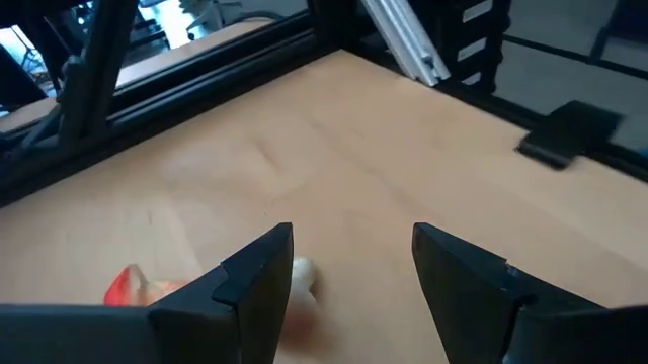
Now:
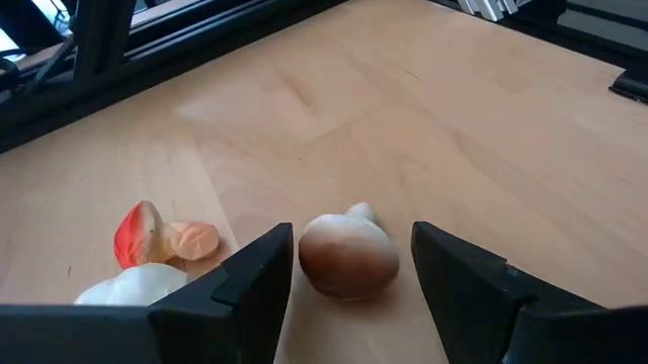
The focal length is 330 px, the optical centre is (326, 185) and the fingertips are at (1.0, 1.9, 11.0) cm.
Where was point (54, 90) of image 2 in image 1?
[38, 155]
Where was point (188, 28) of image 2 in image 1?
[166, 93]
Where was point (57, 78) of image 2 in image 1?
[42, 143]
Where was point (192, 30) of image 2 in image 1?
[169, 96]
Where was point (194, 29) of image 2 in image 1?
[171, 95]
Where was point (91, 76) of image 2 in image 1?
[75, 140]
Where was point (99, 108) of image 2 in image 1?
[78, 170]
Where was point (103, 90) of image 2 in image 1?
[84, 153]
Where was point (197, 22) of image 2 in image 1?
[174, 87]
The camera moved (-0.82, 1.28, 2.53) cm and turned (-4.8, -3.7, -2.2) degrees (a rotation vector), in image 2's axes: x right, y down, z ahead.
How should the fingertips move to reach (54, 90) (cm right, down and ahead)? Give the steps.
In image 1: (38, 155)
Lens distortion: small
Corrected for the turn = (38, 155) rotated by (4.8, 3.7, 2.2) degrees = (72, 119)
Disparity in y = 119 - 90 = 29 px
Pixels from centre = 119 - 185 = -66 px
Depth = (focal length * move down - pixels from centre * move ahead) / disparity = (330 * 1.28 - (-66) * 2.53) / 29 = (422.4 - (-166.98)) / 29 = 589.38 / 29 = 20.3 cm
Right of the camera: about -17.0 cm
Down from the camera: about -5.9 cm
From the fingertips = (right, down, depth) - fingertips = (-17.0, -5.9, 20.3) - (1.0, 1.9, 11.0) = (-18.0, -7.8, 9.3) cm
Is that point where the fingertips would close? no
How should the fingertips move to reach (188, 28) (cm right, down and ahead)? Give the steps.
In image 1: (166, 93)
Lens distortion: small
Corrected for the turn = (166, 93) rotated by (4.8, 3.7, 2.2) degrees = (192, 60)
Disparity in y = 60 - 28 = 32 px
Pixels from centre = 60 - 185 = -125 px
Depth = (focal length * move down - pixels from centre * move ahead) / disparity = (330 * 1.28 - (-125) * 2.53) / 32 = (422.4 - (-316.25)) / 32 = 738.65 / 32 = 23.1 cm
Right of the camera: about -9.8 cm
Down from the camera: about -11.1 cm
From the fingertips = (right, down, depth) - fingertips = (-9.8, -11.1, 23.1) - (1.0, 1.9, 11.0) = (-10.8, -13.0, 12.1) cm
Is that point where the fingertips would close? no
